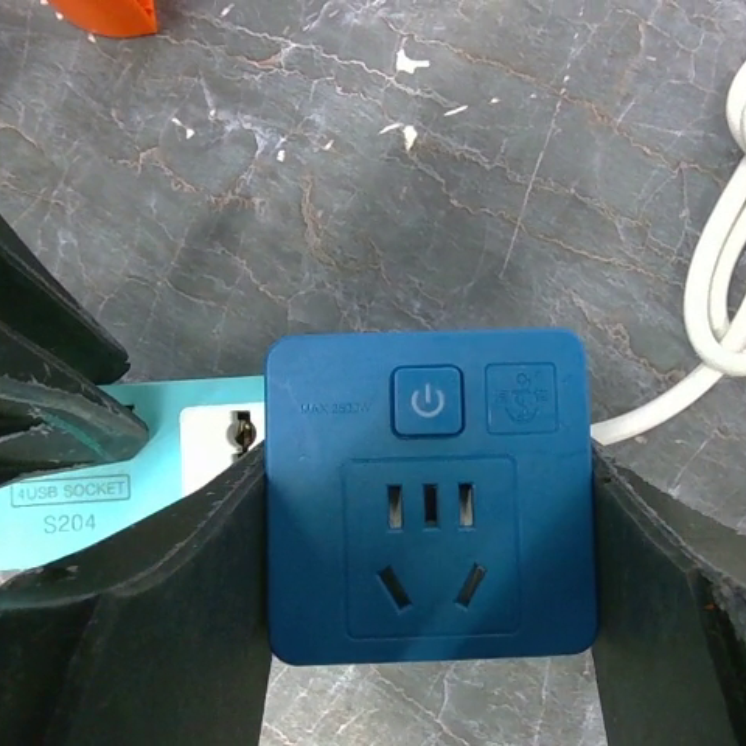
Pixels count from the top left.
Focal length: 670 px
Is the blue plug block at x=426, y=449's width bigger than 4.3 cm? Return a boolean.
true
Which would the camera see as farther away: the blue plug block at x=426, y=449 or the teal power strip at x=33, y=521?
I think the teal power strip.
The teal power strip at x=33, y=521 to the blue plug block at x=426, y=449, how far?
Estimated: 4.9 in.
